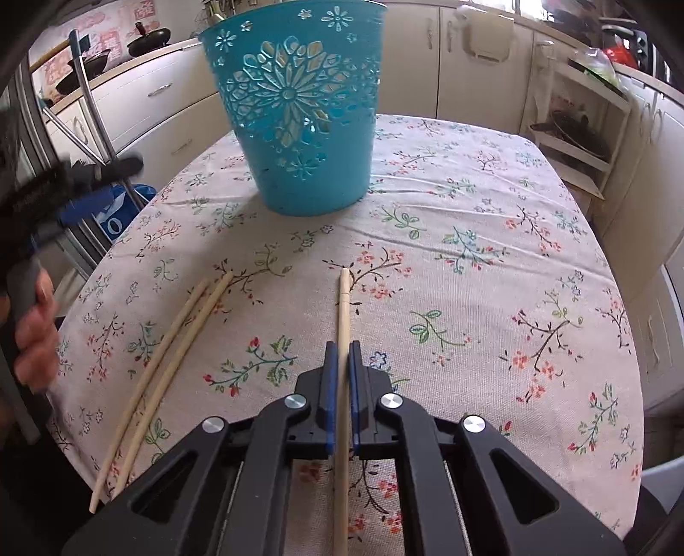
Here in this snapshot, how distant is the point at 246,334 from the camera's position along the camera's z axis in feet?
0.465

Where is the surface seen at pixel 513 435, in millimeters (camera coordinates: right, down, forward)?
(82, 72, 92)

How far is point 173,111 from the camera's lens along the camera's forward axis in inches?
33.31

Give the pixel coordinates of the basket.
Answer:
(299, 107)

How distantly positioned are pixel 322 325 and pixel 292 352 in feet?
0.073

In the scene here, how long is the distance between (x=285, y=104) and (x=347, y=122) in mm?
43

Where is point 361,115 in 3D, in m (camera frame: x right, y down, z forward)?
(0.012, -0.114, 0.149)

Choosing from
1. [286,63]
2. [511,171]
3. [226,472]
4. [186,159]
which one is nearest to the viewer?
[226,472]

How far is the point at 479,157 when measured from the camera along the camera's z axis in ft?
0.822

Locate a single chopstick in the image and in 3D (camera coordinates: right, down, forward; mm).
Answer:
(343, 325), at (0, 21, 139)

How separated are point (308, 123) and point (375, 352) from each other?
5.42 inches

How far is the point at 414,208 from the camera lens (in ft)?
0.650

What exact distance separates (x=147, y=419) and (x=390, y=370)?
0.143 meters

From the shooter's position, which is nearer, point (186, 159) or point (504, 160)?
point (504, 160)

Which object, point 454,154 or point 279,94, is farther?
point 454,154

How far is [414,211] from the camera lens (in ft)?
0.642

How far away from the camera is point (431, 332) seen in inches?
5.26

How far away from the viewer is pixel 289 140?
14.6 cm

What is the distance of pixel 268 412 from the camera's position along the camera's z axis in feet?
0.241
